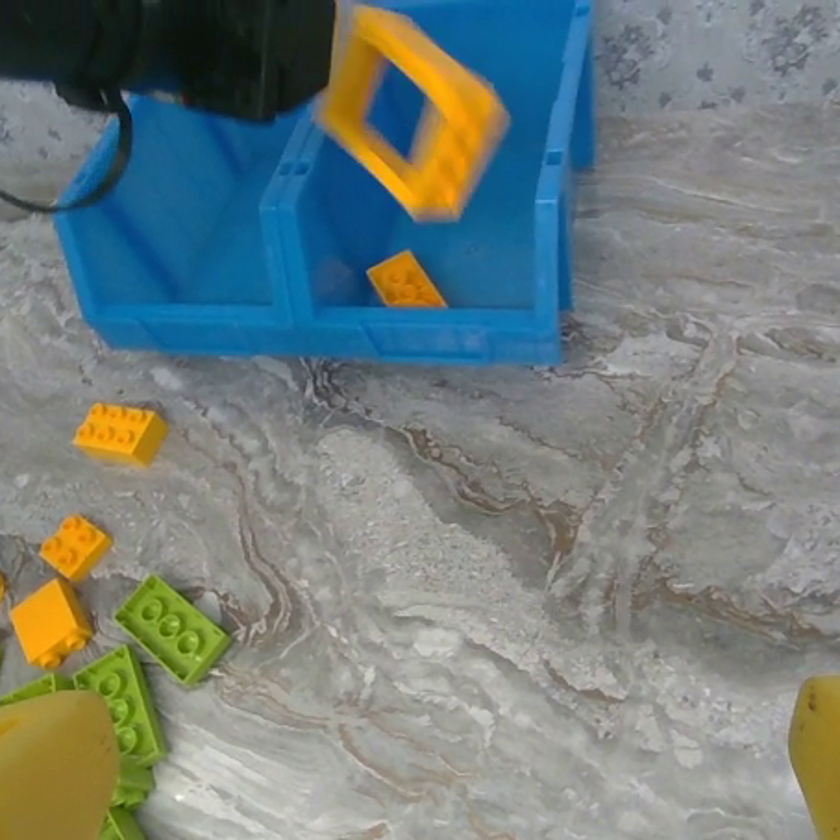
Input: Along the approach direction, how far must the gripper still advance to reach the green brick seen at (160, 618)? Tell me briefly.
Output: Something like 9.6 inches.
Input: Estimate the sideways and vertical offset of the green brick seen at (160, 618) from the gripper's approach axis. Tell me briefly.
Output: Shift 6.1 inches left and 7.1 inches down.
